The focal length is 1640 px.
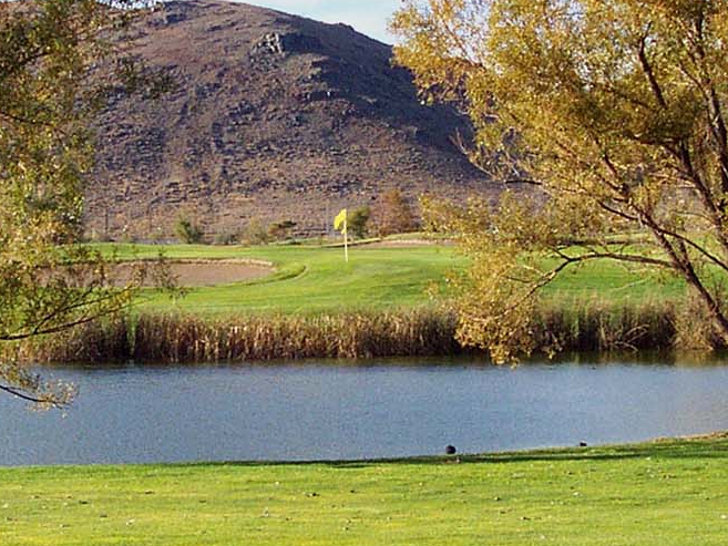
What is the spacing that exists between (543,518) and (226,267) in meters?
45.9

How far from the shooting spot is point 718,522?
12.0 m

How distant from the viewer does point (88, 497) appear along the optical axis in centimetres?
1505

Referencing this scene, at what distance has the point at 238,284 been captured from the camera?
51.2 m

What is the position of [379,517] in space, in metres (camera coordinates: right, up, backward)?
(0.12, -1.91, -12.80)

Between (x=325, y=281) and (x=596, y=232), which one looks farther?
(x=325, y=281)

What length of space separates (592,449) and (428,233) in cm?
426

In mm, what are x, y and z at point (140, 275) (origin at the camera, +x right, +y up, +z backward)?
(-2818, -28, -20598)

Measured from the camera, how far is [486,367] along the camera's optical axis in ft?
122

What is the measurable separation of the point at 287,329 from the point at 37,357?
19.7 ft

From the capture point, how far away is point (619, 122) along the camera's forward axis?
21.0 meters

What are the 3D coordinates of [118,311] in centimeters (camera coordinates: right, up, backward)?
(-310, -49, -2065)

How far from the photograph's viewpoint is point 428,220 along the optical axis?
933 inches

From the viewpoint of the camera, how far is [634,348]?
4057 centimetres

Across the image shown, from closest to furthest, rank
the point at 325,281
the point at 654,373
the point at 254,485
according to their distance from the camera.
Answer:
1. the point at 254,485
2. the point at 654,373
3. the point at 325,281

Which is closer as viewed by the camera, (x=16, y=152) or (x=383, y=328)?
(x=16, y=152)

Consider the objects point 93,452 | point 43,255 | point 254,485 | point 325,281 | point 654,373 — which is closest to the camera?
point 254,485

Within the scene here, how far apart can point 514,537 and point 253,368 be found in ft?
87.2

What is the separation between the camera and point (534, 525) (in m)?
12.0

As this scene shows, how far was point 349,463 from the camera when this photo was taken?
19.2 meters

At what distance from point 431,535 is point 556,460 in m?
7.91

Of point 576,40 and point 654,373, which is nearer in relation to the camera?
point 576,40

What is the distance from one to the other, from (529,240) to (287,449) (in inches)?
196
